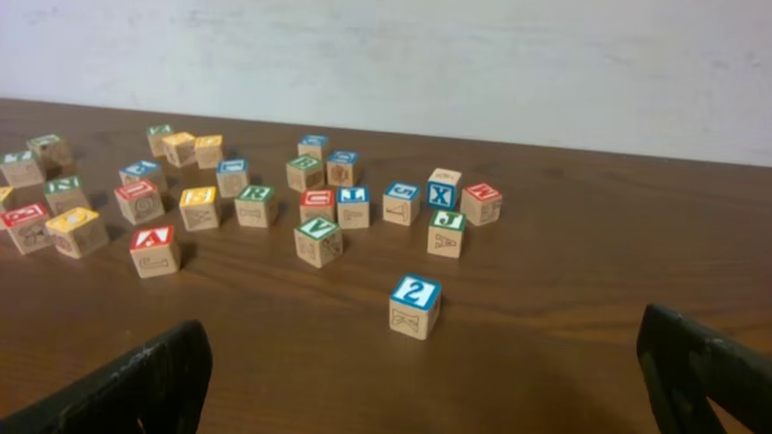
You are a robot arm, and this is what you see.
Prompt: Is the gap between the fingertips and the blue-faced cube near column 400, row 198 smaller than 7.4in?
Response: No.

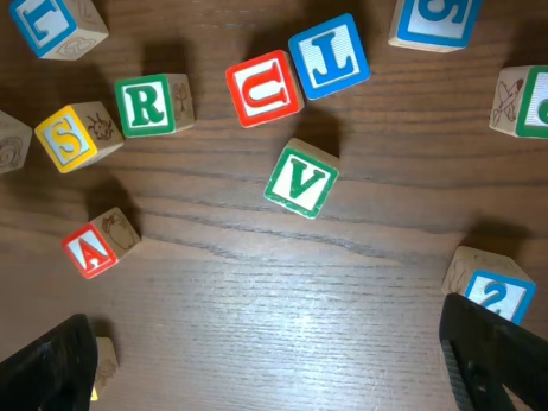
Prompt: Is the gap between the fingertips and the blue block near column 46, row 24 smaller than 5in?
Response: No.

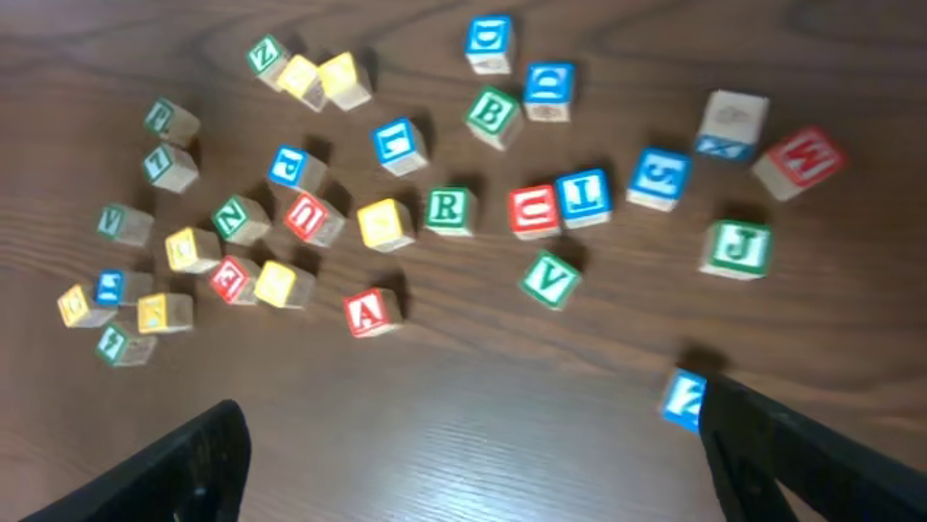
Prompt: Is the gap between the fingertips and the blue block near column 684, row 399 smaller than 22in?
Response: Yes.

